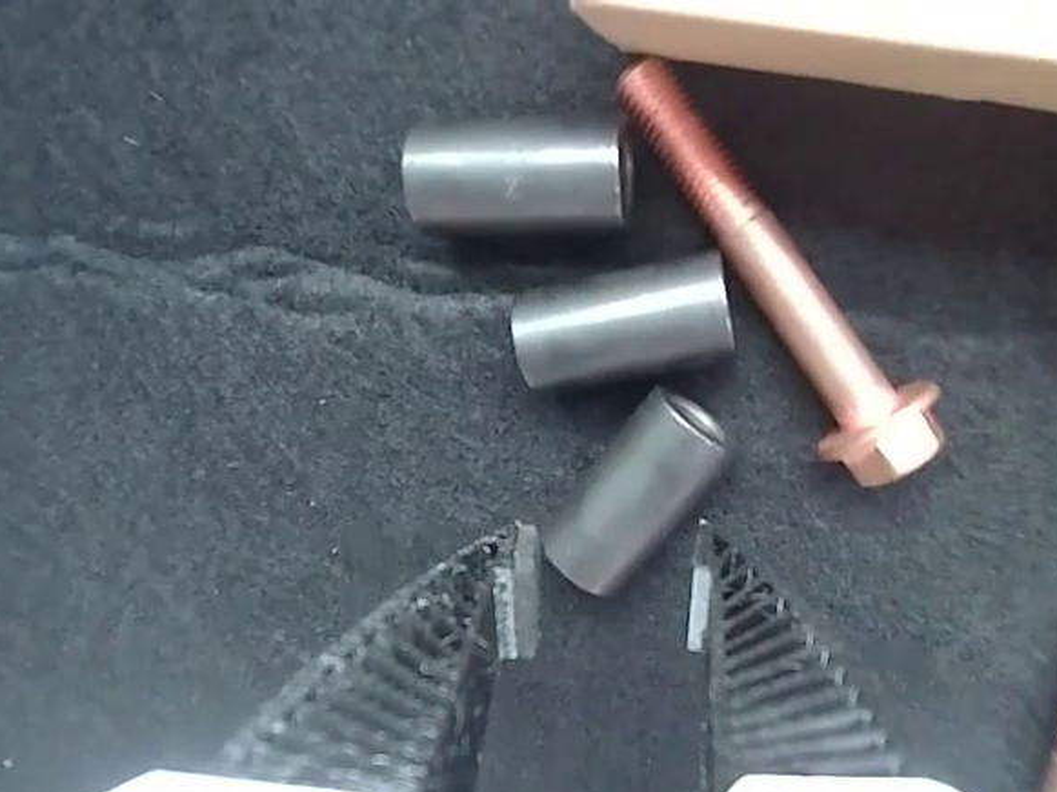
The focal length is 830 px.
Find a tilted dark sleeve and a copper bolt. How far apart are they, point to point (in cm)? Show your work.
Tilted dark sleeve: at (637, 488), depth ≈ 14.1 cm
Copper bolt: at (774, 281), depth ≈ 13.6 cm
Difference across the image ≈ 4.1 cm
Depth difference = 14.1 − 13.6 = 0.5 cm
Total distance = √(difference across the image² + depth difference²) = √(4.1² + 0.5²) = 4.1 cm
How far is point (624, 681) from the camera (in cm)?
17.4
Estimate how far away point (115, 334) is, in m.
0.167
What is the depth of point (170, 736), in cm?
19.1
